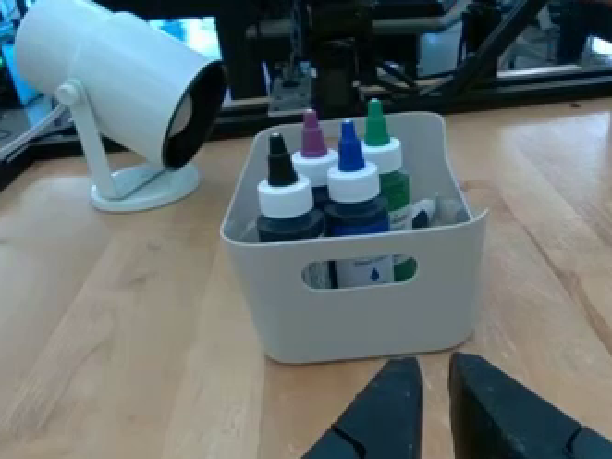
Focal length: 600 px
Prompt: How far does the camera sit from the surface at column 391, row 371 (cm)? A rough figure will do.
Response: roughly 10 cm

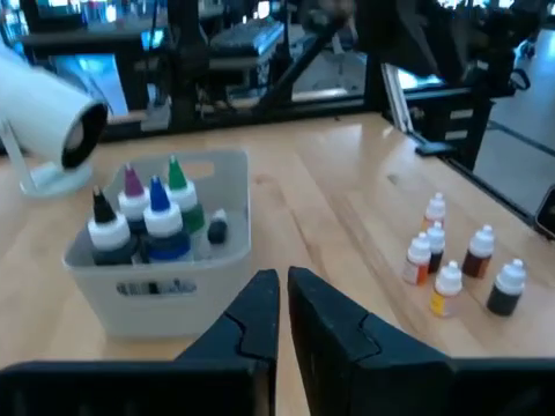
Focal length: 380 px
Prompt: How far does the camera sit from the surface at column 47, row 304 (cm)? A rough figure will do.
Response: roughly 33 cm

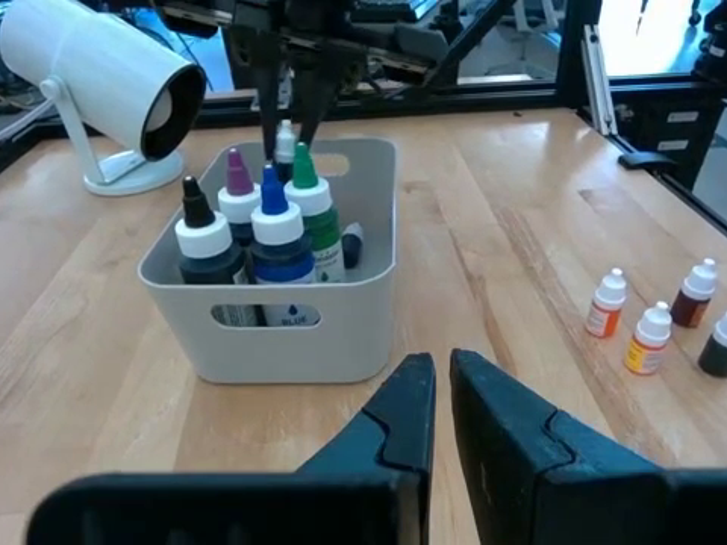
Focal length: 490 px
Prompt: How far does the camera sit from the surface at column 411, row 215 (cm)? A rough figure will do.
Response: roughly 47 cm

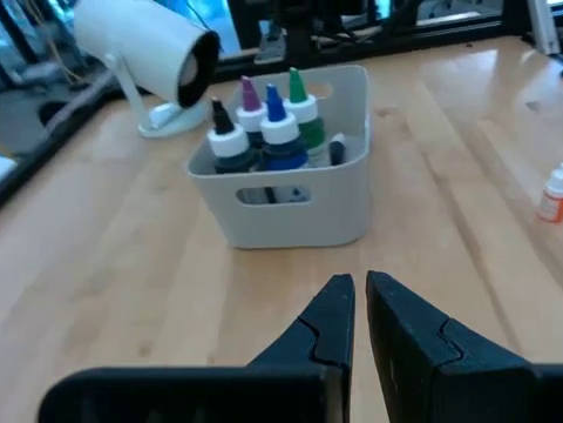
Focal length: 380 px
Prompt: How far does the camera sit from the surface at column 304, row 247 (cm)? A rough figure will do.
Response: roughly 33 cm

